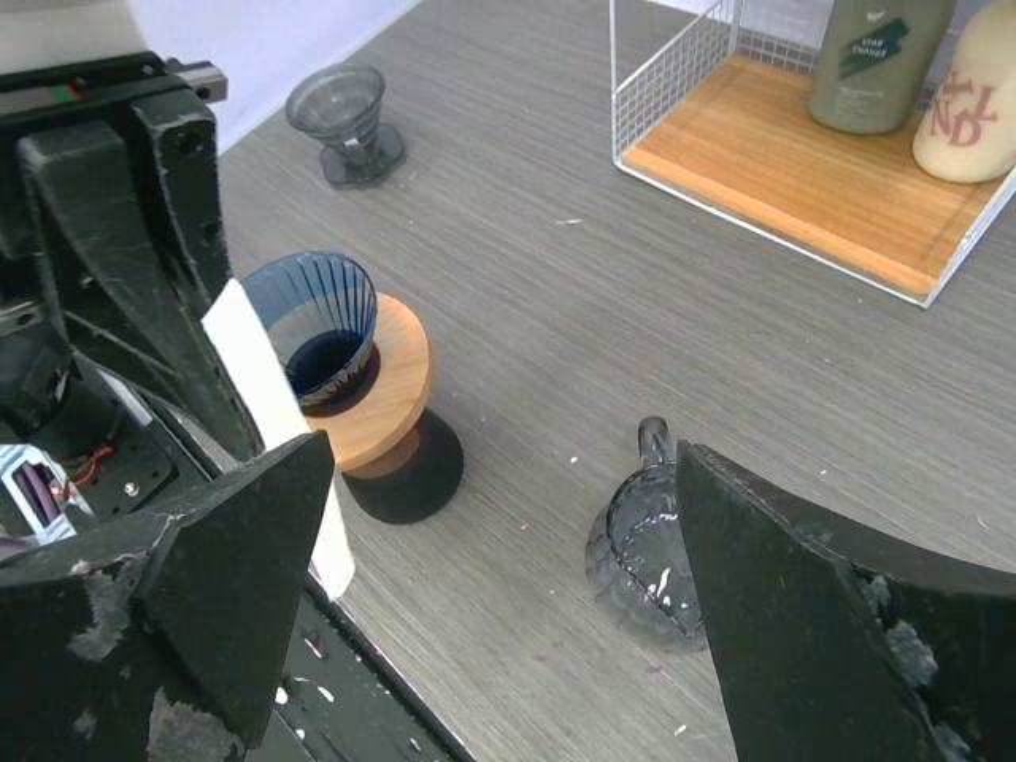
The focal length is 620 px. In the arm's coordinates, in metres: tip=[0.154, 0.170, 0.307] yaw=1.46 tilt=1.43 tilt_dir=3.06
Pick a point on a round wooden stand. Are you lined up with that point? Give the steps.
Round wooden stand: at (415, 464)
Where the gripper would land if lowered vertically: (597, 648)
Error right in the image ≈ -0.110 m
Error up in the image ≈ 0.111 m
Image right, in the arm's axes = (cos(yaw), sin(yaw)) = (cos(1.46), sin(1.46)) = (0.111, 0.994)
Image up, in the arm's axes = (-sin(yaw), cos(yaw)) = (-0.994, 0.111)
Move = error right * image right + error up * image up = -0.110 * (0.111, 0.994) + 0.111 * (-0.994, 0.111) = (-0.123, -0.097) m
Goal = tip + move = (0.154, 0.170) + (-0.123, -0.097) = (0.031, 0.073) m
Distance to move = sqrt((-0.123)^2 + (-0.097)^2) = 0.157 m
Lined up (within 0.02 m)? 0.157 >= 0.02, so no
